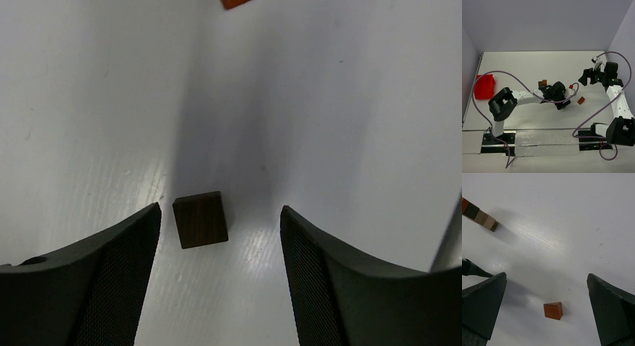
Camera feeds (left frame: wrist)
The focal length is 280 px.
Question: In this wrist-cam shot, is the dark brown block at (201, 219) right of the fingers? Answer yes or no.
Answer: No

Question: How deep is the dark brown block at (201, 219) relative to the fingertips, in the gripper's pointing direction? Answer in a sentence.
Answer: Looking down the gripper's axis, the fingertips are behind the dark brown block at (201, 219) by 8 millimeters.

